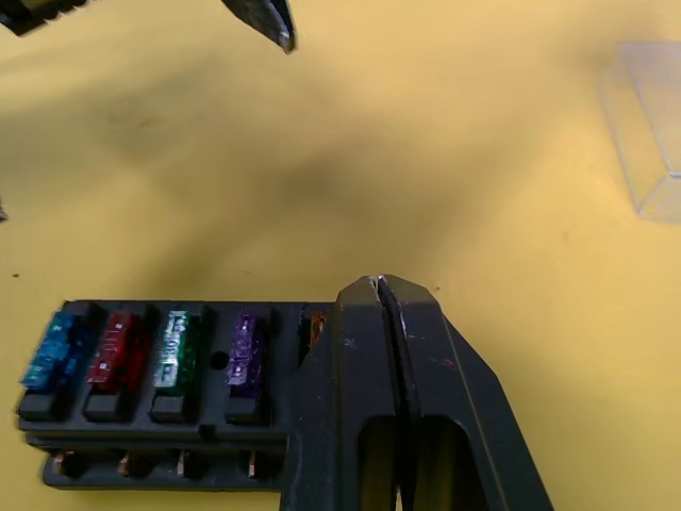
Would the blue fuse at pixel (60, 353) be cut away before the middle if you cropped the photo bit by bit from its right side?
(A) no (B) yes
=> (A)
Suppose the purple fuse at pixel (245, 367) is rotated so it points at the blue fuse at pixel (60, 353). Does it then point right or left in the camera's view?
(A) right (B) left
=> (B)
